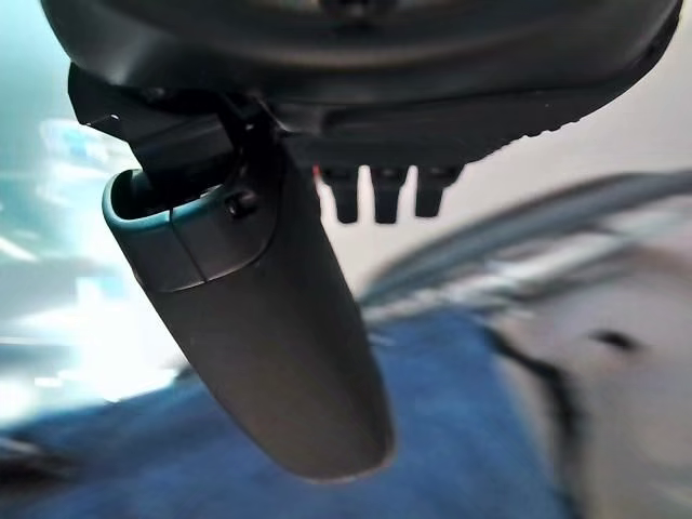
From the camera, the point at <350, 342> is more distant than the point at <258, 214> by 0.02 meters.
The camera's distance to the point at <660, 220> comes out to 0.37 meters.
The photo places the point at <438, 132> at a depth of 0.06 meters.
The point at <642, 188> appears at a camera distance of 0.38 meters.
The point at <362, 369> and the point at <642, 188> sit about 0.46 meters from each other.
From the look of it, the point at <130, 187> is 0.06 meters from the camera.
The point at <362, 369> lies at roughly 0.09 meters from the camera.
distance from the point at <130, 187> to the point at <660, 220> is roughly 0.50 meters
